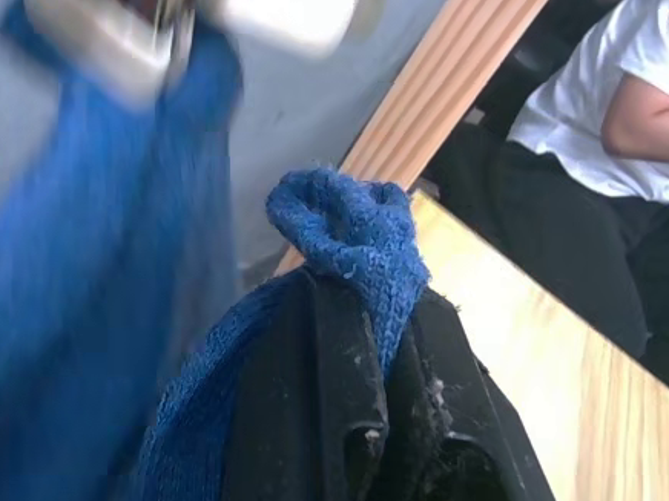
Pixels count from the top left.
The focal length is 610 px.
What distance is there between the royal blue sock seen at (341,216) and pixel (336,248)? Around 10 mm, point to point.
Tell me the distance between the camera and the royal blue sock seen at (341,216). It's roughly 91 mm from the lens.
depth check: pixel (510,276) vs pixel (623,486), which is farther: I'd go with pixel (510,276).
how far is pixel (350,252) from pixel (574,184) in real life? I get 967 mm.
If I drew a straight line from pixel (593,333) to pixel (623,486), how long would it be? Roughly 137 mm in a straight line.
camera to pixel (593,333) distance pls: It's about 476 mm away.
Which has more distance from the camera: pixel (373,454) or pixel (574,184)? Pixel (574,184) is the farther one.
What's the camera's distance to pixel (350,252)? Depth: 81 mm.
